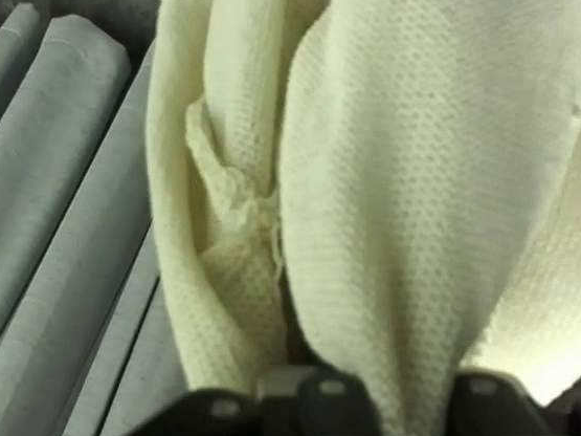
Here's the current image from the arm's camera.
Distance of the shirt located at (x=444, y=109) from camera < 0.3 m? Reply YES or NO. YES
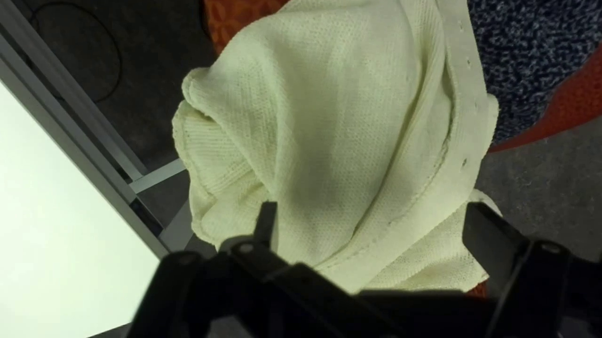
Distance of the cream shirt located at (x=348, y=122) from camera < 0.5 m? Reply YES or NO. YES
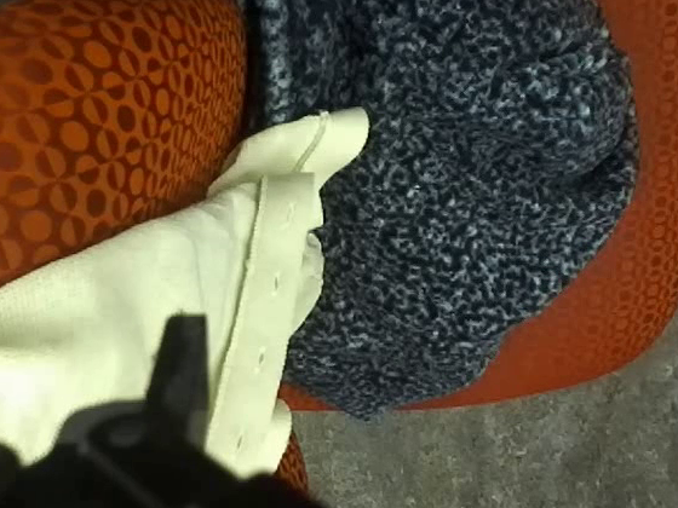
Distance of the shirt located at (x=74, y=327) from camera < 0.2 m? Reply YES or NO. NO
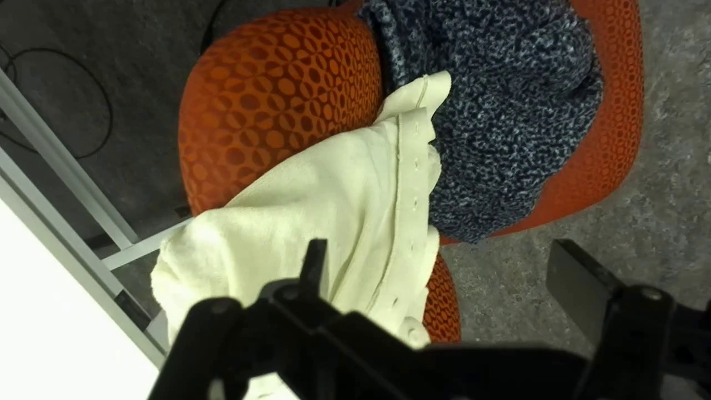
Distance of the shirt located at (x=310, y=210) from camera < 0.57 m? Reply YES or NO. YES
